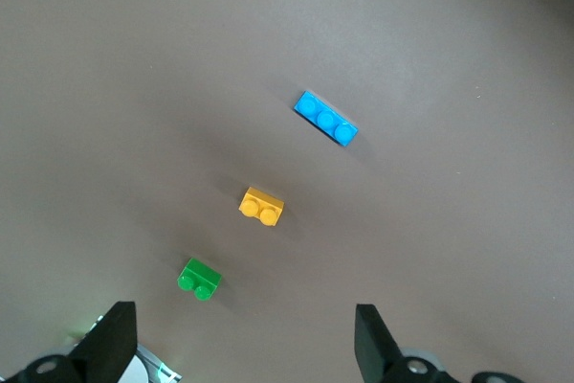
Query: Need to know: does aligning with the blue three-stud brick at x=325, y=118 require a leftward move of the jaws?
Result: Nope
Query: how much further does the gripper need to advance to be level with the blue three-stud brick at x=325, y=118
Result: Approximately 37.0 centimetres
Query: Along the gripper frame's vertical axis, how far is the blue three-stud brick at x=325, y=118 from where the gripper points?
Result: 10.4 centimetres up
